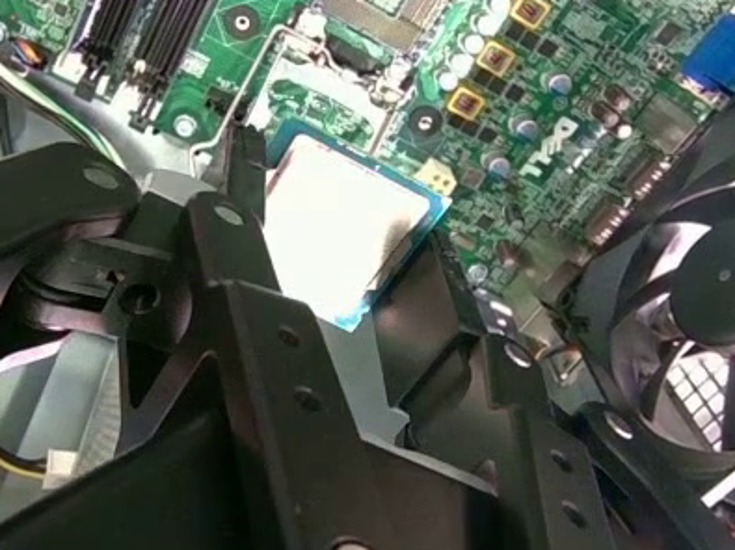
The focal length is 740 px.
How far away does the surface at column 691, row 491 sit from the point where this was shot in cm?
Answer: About 11.6 cm.
Does the camera see the surface at column 43, row 344 from a shorter distance than the surface at column 678, row 73? (Y/N)
Answer: Y.
Range to the surface at column 596, row 71 in cm?
Answer: About 26.9 cm.
Quick one: depth of the surface at column 291, row 314 in cm?
Answer: About 9.2 cm.
What's the camera's distance to the surface at column 203, row 283 in cm?
Answer: About 9.4 cm.
What is the Euclidean distance between the surface at column 678, row 73 and the surface at column 596, row 71 in cm?
Answer: About 2.9 cm.
what is distance between the surface at column 291, row 314 and the surface at column 43, row 344
Give it in cm.
Answer: About 3.7 cm.
Give me the range from the camera to the surface at column 34, row 97. Give it in cm.
Answer: About 24.7 cm.
